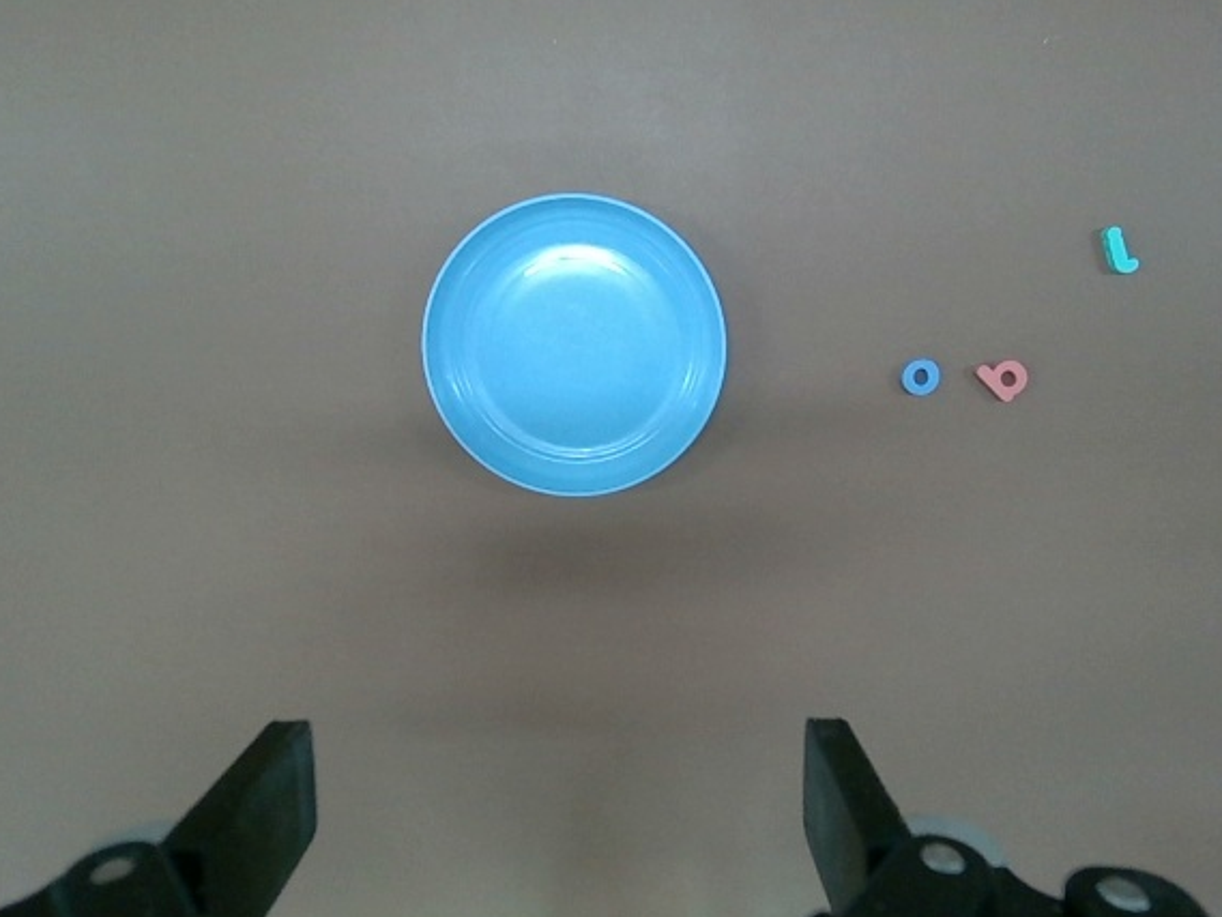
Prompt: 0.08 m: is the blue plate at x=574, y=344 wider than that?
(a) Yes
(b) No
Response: a

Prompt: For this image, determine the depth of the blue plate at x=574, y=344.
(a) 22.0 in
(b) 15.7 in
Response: a

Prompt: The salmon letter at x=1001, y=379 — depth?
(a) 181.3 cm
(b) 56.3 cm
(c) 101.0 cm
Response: b

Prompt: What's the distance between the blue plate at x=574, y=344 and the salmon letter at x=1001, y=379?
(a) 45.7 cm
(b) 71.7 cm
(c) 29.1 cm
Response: c

